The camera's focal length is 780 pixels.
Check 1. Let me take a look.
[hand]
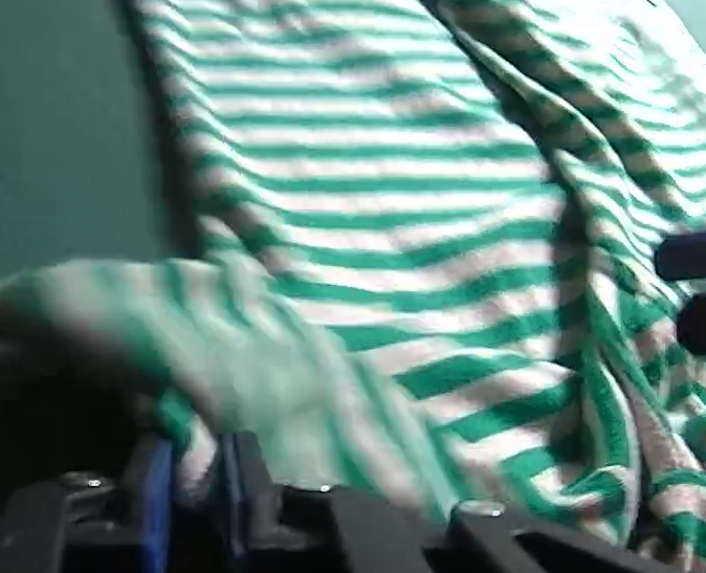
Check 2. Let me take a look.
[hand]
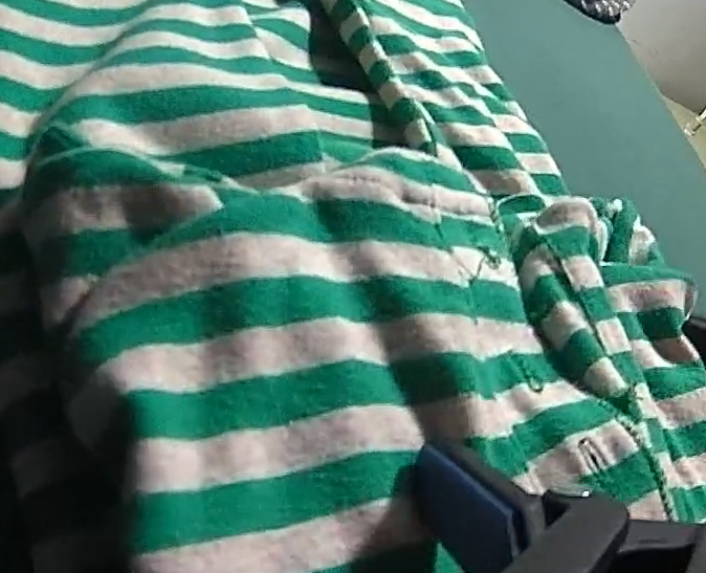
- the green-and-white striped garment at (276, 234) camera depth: 16.2 cm
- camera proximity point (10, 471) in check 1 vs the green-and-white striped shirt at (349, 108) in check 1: point (10, 471) in check 1
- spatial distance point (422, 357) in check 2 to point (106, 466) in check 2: 6.8 cm
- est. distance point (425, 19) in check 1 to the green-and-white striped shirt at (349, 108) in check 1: 11.3 cm
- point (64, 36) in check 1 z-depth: 30.1 cm
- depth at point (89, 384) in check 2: 13.9 cm
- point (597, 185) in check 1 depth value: 33.4 cm
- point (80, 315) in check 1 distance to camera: 16.0 cm
